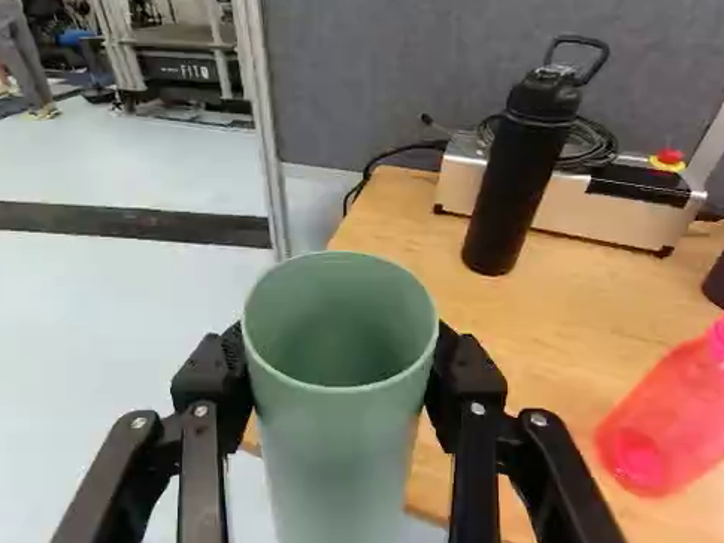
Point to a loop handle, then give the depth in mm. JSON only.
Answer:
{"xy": [593, 42], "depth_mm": 375}

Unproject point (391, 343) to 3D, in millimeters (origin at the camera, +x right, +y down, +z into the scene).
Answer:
(14, 36, 181)

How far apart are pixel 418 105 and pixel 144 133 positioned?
2.808 metres

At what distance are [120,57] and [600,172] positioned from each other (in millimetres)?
3409

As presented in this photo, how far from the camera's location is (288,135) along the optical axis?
82.8 cm

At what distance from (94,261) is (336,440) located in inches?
72.07

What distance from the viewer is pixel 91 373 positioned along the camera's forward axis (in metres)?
1.107

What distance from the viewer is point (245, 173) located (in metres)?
2.177

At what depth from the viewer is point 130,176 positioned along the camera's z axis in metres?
2.119

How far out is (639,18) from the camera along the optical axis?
53.8cm

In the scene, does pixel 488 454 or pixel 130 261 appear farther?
pixel 130 261

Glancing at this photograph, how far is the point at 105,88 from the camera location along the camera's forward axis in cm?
329.0

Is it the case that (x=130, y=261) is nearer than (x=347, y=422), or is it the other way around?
(x=347, y=422)

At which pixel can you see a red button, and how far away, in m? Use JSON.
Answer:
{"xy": [668, 157], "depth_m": 0.535}

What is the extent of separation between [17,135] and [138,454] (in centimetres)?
392.3

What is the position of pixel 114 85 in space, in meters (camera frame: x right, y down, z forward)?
(-2.340, -1.754, 3.117)

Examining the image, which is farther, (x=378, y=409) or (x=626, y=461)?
(x=626, y=461)

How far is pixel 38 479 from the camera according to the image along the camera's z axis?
87.8 centimetres

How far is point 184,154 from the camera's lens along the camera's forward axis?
93.95 inches
